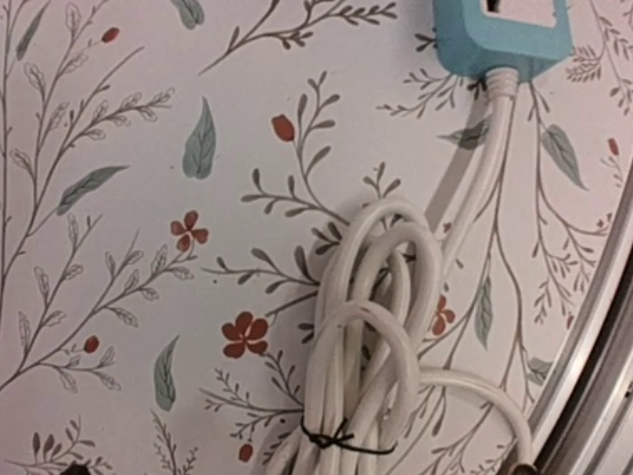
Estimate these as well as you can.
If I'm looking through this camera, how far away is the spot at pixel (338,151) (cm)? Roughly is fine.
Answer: 18 centimeters or so.
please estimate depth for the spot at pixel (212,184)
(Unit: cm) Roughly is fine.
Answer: Its depth is about 18 centimeters.
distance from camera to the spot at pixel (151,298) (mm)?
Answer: The depth is 176 millimeters.
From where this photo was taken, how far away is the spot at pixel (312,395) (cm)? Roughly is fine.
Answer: About 16 centimeters.
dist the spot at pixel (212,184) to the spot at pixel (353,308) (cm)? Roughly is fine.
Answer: 7 centimeters
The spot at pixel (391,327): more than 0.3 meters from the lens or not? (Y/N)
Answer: N
